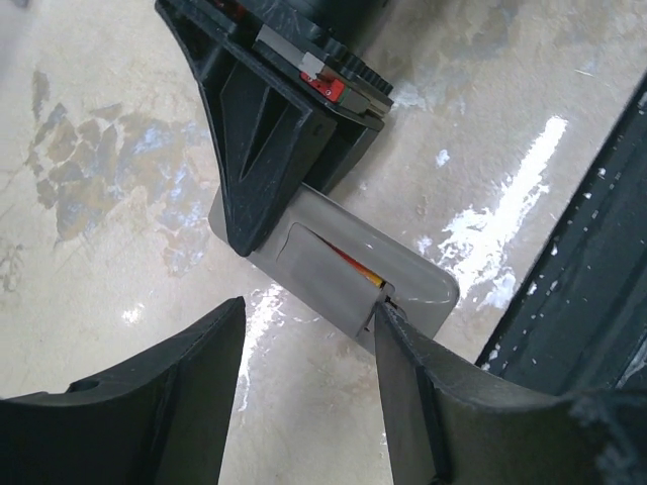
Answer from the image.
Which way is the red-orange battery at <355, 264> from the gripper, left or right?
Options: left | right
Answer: right
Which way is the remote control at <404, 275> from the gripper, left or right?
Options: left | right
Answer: right
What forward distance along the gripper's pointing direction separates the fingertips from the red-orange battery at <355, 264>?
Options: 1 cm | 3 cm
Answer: 3 cm
